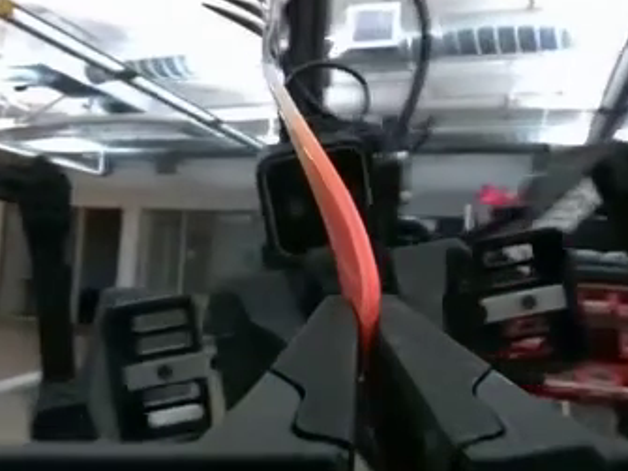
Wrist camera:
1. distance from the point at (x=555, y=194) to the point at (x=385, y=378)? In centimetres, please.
37.6
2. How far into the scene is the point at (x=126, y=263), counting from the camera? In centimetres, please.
521.2
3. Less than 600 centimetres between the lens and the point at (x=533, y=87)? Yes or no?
yes
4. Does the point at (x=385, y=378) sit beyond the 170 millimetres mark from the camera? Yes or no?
no
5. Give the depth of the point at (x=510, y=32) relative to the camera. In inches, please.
141.8
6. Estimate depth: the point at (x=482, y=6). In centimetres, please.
347.3
